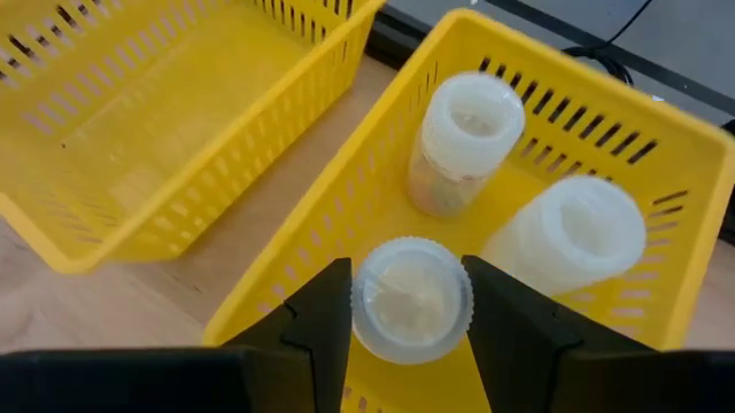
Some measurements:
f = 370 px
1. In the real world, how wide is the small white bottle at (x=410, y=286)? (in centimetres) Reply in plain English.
The small white bottle at (x=410, y=286): about 2.9 centimeters.
